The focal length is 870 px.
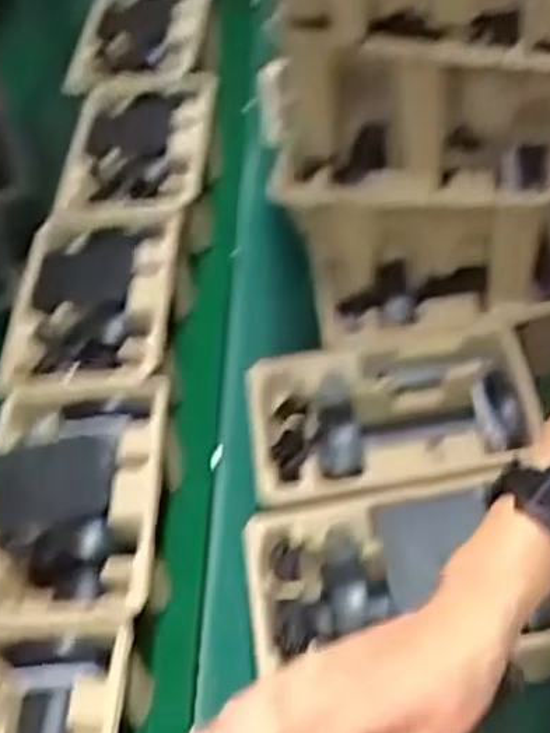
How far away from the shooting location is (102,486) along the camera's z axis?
0.795 metres

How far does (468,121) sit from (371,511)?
12.60 inches

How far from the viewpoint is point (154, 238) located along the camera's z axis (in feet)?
3.005

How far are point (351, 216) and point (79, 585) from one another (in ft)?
1.251

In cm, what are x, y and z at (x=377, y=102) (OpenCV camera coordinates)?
(9.0, -22.2, 78.3)

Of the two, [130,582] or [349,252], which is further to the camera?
[349,252]

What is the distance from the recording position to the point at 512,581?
406 millimetres

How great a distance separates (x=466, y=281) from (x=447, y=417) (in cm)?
12.9

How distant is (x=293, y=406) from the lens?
2.500ft

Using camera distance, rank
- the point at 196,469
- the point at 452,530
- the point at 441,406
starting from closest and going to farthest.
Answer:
the point at 452,530
the point at 441,406
the point at 196,469

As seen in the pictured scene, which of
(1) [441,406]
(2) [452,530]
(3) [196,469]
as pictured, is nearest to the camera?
(2) [452,530]

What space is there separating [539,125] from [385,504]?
1.033 feet

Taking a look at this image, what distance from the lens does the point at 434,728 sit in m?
0.383

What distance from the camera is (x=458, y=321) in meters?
0.760

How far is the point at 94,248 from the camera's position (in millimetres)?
926

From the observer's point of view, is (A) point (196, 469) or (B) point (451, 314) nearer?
(B) point (451, 314)

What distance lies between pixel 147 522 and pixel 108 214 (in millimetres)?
380

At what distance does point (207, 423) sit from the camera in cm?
85.6

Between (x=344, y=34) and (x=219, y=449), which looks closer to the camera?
(x=344, y=34)

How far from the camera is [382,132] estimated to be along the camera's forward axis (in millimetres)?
782

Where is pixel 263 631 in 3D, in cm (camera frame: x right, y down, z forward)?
(-0.9, 18.9, 60.0)

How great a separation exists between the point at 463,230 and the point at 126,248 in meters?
0.358

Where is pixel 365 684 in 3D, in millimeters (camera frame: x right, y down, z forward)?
(42, 149, 387)
